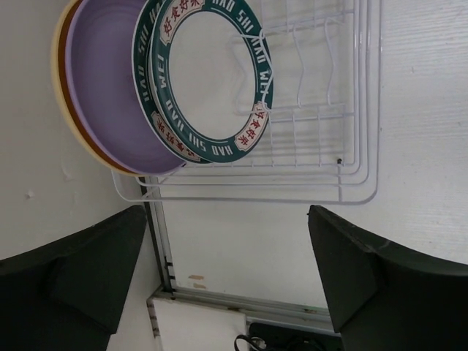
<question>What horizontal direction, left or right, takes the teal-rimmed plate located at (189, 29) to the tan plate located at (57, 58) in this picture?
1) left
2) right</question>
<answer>1</answer>
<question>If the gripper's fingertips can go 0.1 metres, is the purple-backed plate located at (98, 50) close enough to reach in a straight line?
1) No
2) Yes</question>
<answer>1</answer>
